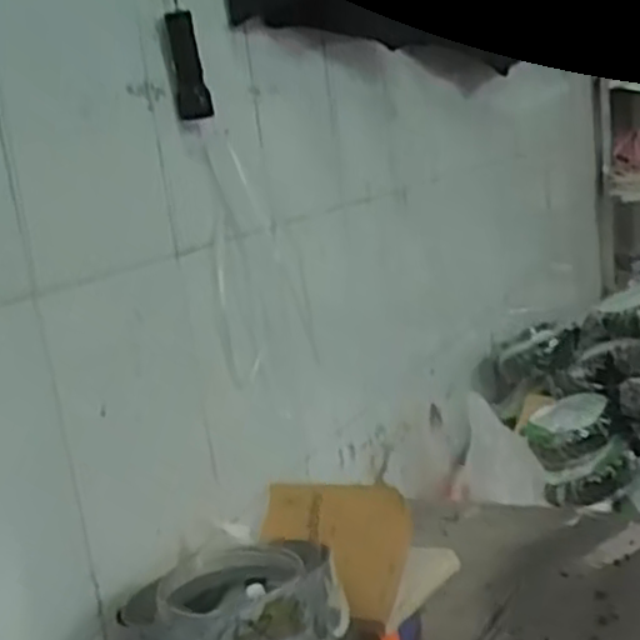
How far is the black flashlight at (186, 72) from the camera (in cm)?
92.8
